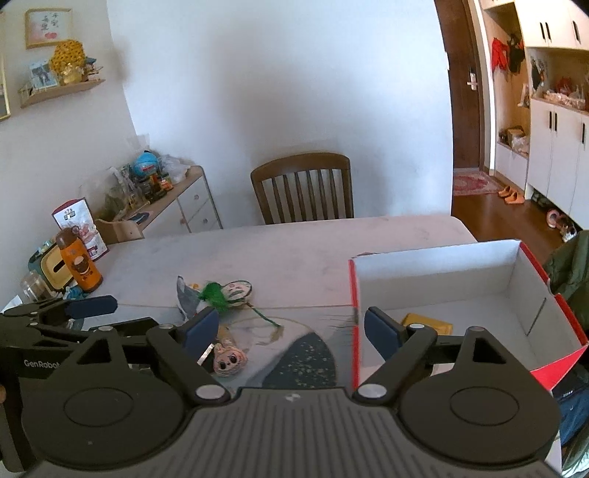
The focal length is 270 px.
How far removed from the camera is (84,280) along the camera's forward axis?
617 mm

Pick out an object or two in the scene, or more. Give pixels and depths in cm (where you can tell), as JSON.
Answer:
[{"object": "counter", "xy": [294, 246], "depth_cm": 62.6}, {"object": "box", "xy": [442, 272], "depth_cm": 36.3}, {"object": "green tuft", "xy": [215, 295], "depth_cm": 45.3}, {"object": "small doll", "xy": [228, 358], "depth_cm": 36.4}, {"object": "yellow block", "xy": [426, 323]}]

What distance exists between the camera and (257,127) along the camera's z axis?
1224mm

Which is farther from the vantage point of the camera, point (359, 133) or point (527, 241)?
point (527, 241)

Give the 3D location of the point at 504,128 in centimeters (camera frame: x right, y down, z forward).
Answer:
(222.5, -122.1, 204.2)

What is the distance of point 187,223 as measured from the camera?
1.200 metres

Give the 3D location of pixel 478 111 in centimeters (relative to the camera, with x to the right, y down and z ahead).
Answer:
(201.1, -143.8, 219.7)

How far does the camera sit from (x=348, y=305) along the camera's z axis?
0.444 m

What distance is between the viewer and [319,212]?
132.5cm

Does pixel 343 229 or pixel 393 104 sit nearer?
pixel 343 229

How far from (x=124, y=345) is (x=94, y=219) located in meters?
1.126

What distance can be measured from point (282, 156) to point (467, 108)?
234.1cm

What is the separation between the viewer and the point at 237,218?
1515mm

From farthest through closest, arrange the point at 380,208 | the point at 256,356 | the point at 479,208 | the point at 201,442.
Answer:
the point at 479,208 > the point at 380,208 > the point at 256,356 > the point at 201,442

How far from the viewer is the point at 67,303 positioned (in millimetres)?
186

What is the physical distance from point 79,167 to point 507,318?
1476 mm

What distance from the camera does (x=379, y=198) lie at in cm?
134.1

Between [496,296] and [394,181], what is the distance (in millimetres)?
1017
